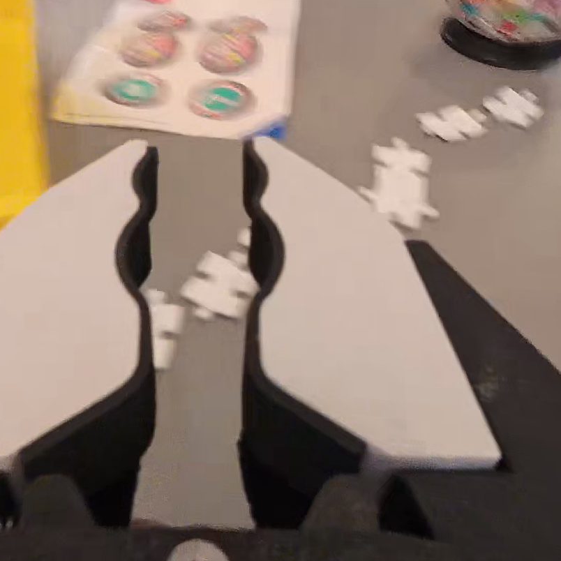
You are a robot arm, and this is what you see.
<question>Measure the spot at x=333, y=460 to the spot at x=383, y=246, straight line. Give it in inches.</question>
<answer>1.5 in.</answer>
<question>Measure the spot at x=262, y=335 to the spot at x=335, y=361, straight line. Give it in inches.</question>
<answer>0.4 in.</answer>
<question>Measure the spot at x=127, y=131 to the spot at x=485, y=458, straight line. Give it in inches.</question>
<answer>12.2 in.</answer>
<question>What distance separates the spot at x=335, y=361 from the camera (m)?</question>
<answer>0.078 m.</answer>
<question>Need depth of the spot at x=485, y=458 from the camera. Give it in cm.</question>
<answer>7.0 cm.</answer>
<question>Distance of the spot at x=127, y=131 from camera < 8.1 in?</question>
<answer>Nope.</answer>
